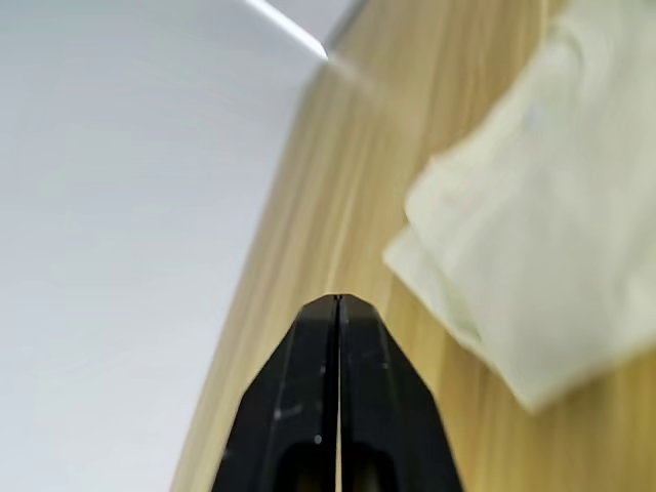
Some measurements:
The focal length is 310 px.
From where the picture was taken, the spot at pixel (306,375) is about 6.2cm away.
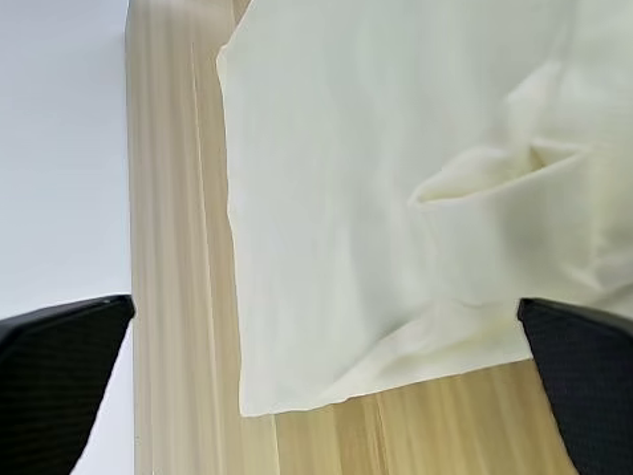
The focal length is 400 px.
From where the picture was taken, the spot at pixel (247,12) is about 34.3cm away.
